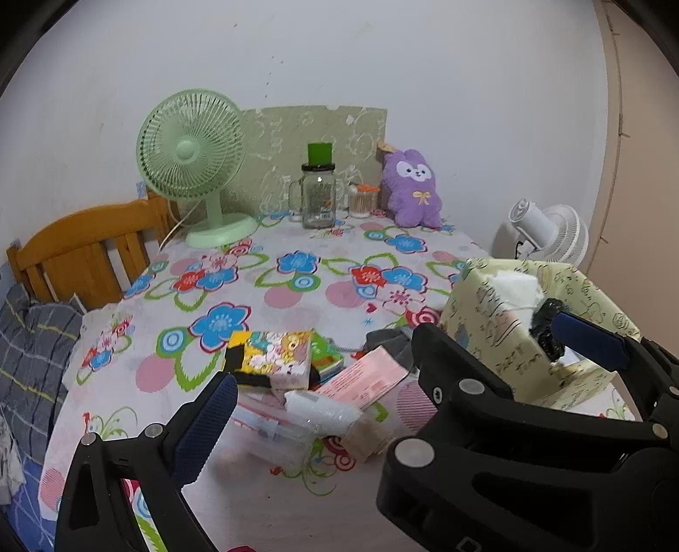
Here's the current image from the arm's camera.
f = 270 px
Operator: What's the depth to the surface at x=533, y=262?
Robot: 25.9 centimetres
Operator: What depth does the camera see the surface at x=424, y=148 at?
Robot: 66.4 centimetres
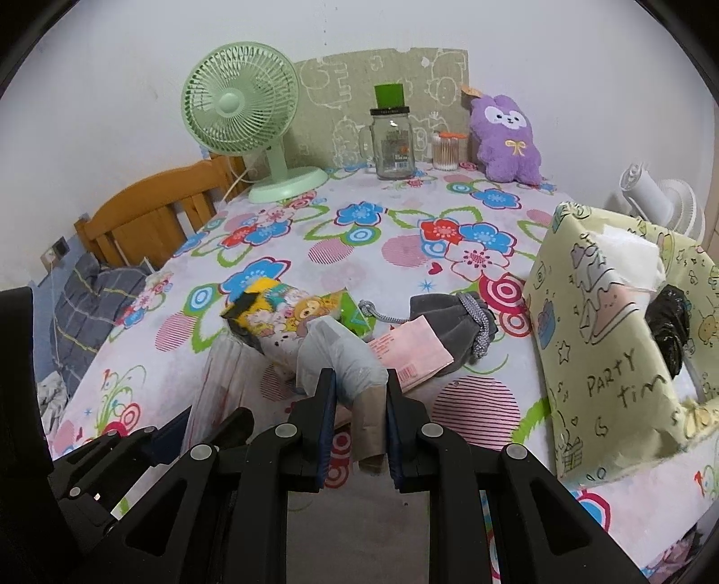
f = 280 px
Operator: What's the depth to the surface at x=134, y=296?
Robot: 67.4 centimetres
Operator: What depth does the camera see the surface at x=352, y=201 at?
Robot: 41.7 centimetres
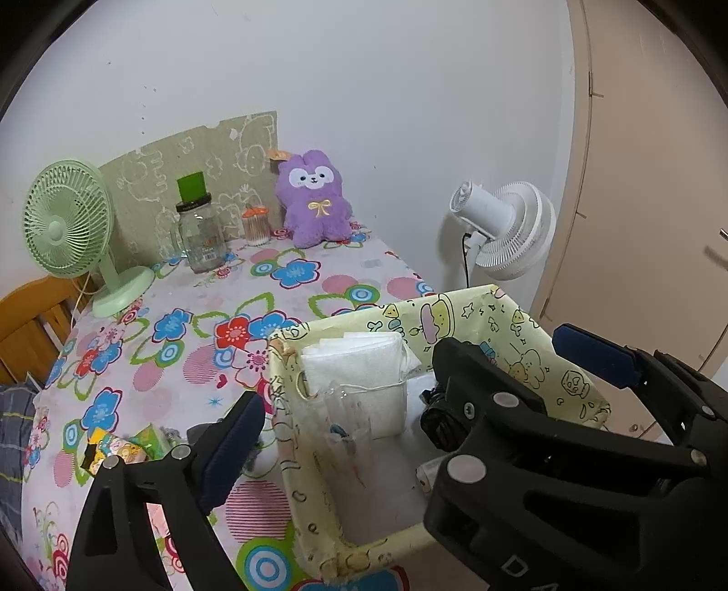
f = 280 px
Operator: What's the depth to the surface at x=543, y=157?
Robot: 76.8 centimetres
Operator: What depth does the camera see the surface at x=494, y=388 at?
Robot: 7.8 centimetres
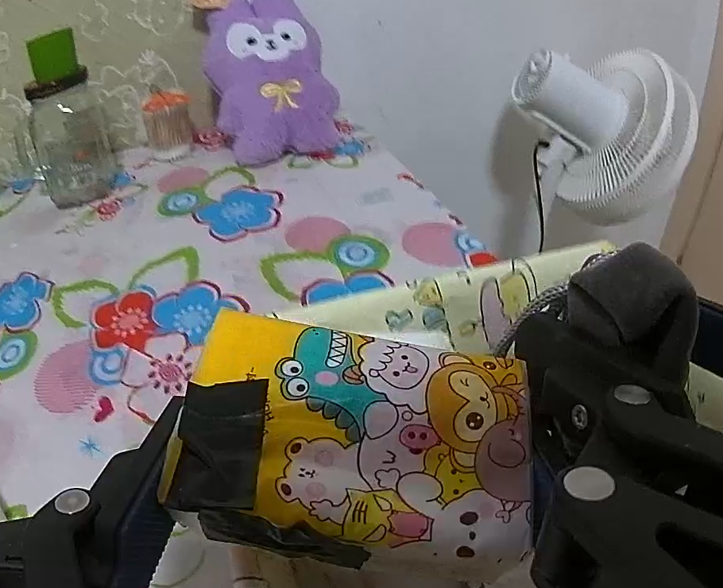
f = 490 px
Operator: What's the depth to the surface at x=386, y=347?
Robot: 11.0 centimetres
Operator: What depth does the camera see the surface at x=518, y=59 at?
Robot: 71.7 centimetres
